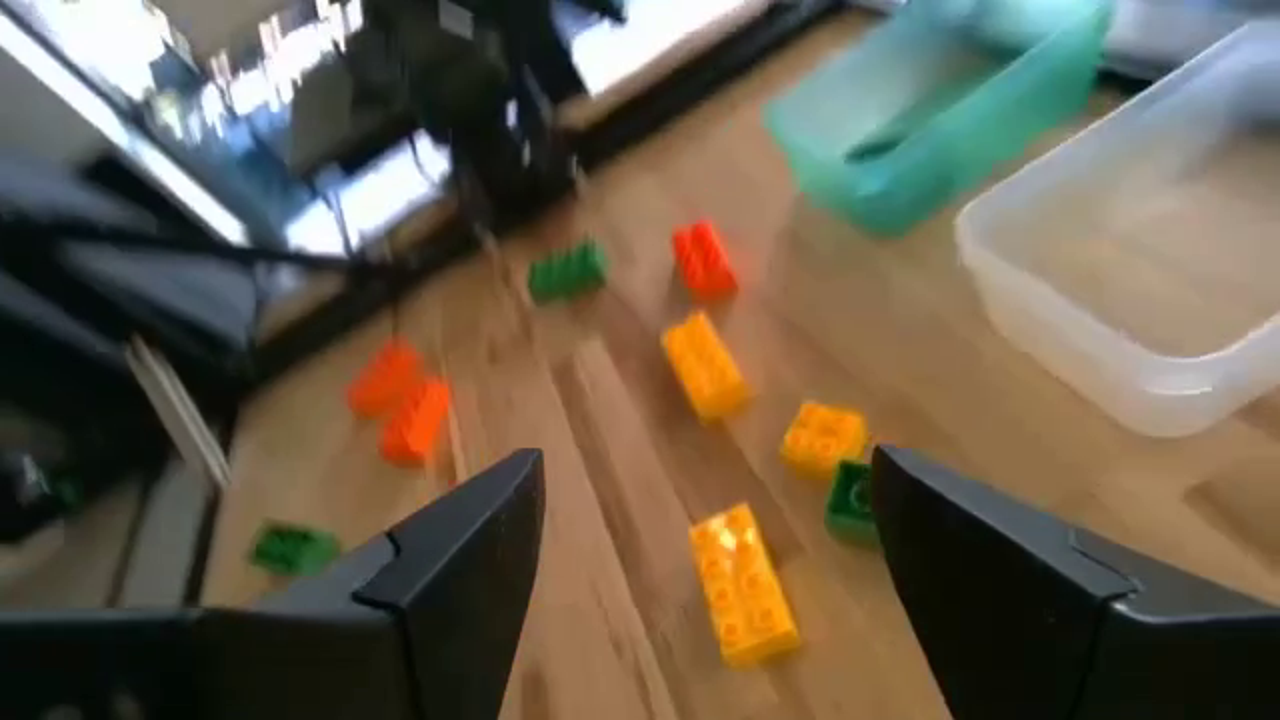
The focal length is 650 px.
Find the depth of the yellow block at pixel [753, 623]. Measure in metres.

Roughly 0.277 metres.

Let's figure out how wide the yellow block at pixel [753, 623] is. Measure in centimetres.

roughly 3.2 centimetres

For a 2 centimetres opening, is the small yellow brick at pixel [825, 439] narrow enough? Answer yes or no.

No

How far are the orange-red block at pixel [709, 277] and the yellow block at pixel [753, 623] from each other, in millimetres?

Close to 238 millimetres.

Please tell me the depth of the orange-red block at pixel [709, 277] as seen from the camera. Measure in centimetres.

The orange-red block at pixel [709, 277] sits about 44.3 centimetres away.

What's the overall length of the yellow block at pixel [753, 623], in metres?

My estimate is 0.068 metres.

